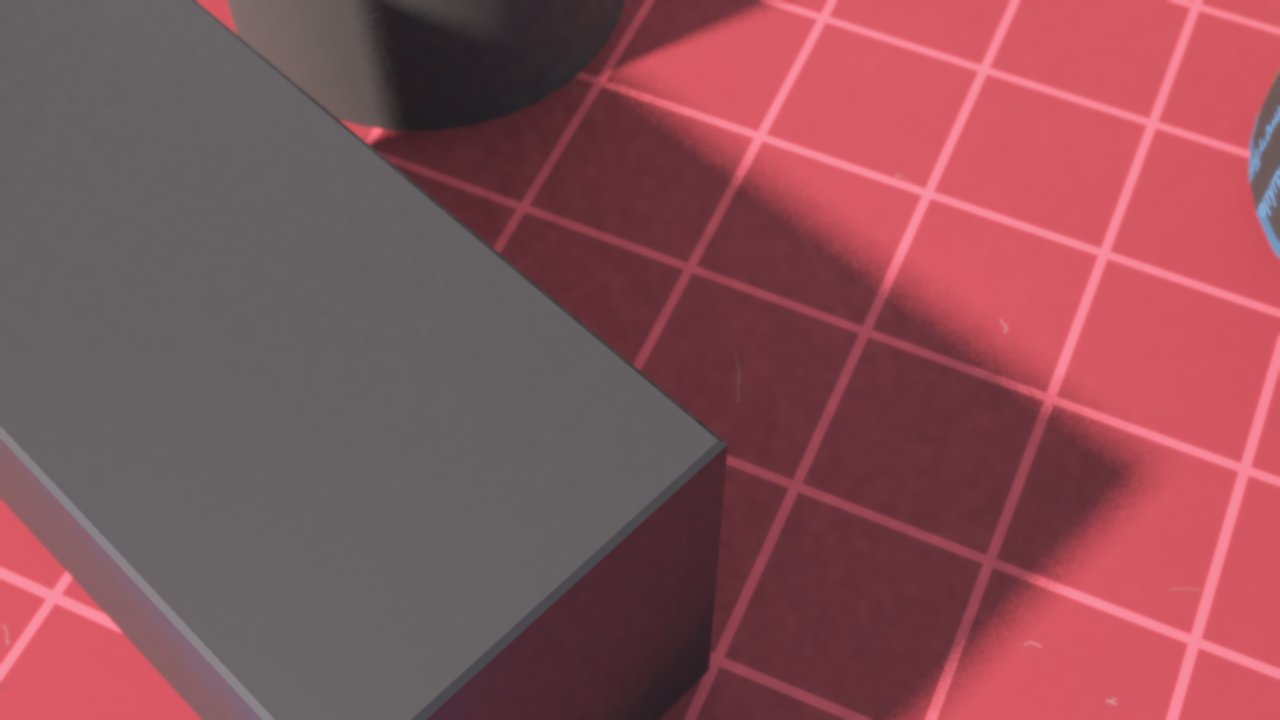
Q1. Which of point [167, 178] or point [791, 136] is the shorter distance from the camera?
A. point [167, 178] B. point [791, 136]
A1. A. point [167, 178]

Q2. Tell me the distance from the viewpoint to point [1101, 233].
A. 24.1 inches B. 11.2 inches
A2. B. 11.2 inches

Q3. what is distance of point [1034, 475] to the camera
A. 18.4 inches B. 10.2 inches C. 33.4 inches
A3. B. 10.2 inches

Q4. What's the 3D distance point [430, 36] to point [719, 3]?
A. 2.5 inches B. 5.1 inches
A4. A. 2.5 inches

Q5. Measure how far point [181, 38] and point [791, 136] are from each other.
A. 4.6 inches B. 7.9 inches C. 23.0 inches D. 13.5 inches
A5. A. 4.6 inches

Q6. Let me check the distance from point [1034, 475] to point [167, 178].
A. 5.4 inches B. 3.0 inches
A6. A. 5.4 inches

